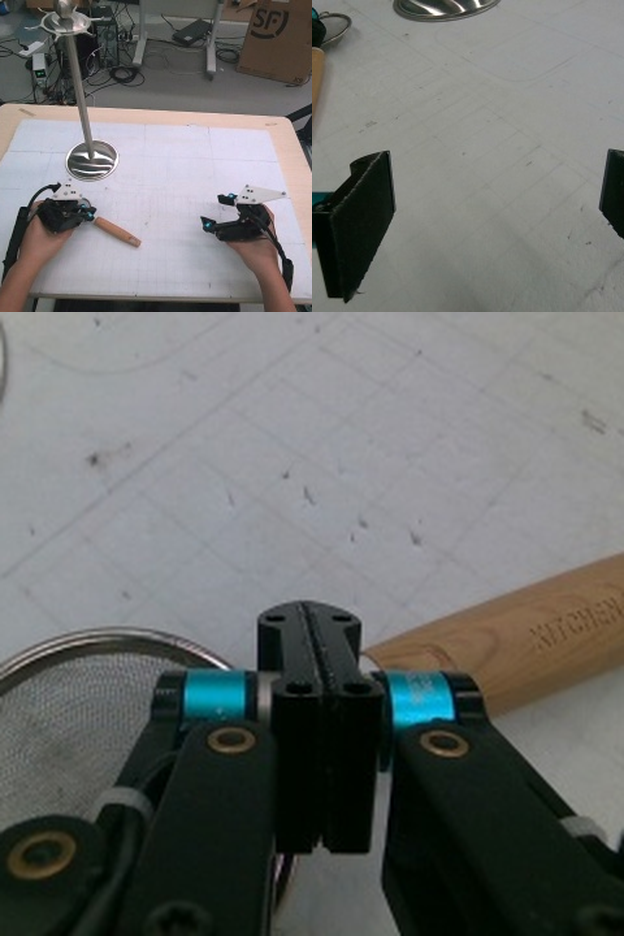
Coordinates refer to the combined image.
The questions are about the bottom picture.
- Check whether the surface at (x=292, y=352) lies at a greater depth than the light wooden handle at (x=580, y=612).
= yes
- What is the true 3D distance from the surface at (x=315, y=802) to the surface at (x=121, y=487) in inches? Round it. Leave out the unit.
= 4
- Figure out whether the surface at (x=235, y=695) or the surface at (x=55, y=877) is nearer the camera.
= surface at (x=55, y=877)
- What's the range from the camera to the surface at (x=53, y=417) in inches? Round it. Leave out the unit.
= 6
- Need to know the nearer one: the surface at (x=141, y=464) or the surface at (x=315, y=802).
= surface at (x=315, y=802)
